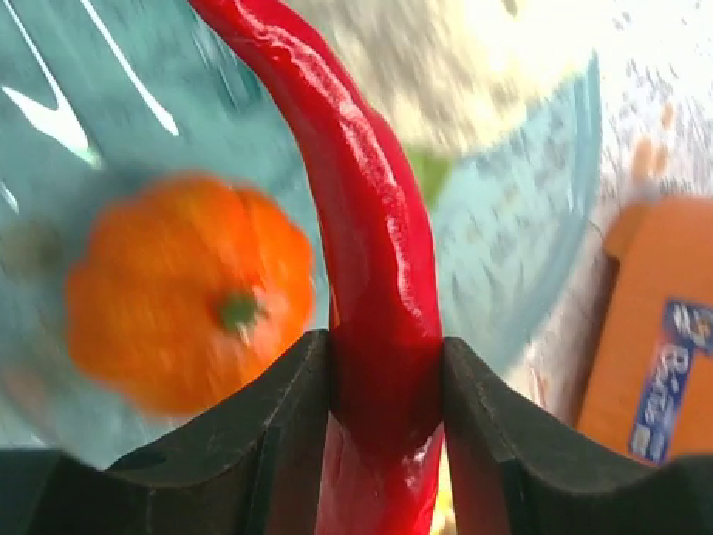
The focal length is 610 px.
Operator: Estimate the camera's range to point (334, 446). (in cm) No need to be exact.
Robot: I'd say 15 cm.
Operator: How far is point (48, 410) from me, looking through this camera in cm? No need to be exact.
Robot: Looks like 21 cm.
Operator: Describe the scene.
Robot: A dark gripper holds a long, shiny red pepper above a clear, rounded container. An orange, pumpkin-like item with a green stem sits in the container, near something pale and blurry. To the right is an orange object with a dark blue label, on a speckled surface.
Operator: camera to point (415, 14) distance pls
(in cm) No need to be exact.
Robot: Somewhere near 18 cm.
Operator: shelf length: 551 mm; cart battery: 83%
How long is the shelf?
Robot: The shelf is 551 mm long.
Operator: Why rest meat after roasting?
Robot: Resting lets the juices settle, so less of them run out when the meat is cut.
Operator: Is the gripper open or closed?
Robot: Closed around a red pepper.
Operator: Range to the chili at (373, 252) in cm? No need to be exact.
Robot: Somewhere near 13 cm.
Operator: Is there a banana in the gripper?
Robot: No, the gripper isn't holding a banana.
